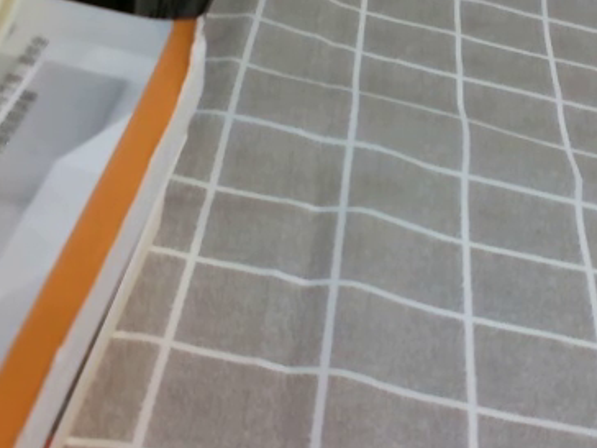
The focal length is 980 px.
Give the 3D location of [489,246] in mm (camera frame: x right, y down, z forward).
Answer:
(73, 9, 371)

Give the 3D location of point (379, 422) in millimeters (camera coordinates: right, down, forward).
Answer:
(25, 60, 297)

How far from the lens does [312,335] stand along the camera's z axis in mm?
318

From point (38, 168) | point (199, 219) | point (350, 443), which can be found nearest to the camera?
point (38, 168)

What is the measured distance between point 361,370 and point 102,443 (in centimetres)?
8.4

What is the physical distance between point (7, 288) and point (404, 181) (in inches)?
9.03

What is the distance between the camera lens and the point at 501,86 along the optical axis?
0.47m

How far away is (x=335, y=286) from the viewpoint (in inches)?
13.28

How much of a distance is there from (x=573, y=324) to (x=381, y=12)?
0.691ft

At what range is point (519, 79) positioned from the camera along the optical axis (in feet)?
1.55

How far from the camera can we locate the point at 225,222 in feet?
1.15

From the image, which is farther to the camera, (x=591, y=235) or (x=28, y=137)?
(x=591, y=235)

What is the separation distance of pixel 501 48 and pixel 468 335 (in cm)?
21.0

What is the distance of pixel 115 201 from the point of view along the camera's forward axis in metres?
0.21

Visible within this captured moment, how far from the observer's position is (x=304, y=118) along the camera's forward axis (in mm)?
409

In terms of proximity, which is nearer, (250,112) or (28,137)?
(28,137)

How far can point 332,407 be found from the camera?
0.30 meters

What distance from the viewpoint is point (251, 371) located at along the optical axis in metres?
0.30

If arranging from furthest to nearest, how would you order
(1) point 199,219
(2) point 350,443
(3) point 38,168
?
(1) point 199,219 → (2) point 350,443 → (3) point 38,168

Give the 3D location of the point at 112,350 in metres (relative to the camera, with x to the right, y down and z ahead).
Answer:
(-0.055, 0.038, 0.299)

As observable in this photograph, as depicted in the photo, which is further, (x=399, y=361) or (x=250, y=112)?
(x=250, y=112)

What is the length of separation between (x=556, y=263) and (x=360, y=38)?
15.8 centimetres

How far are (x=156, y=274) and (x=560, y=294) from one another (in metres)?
0.15
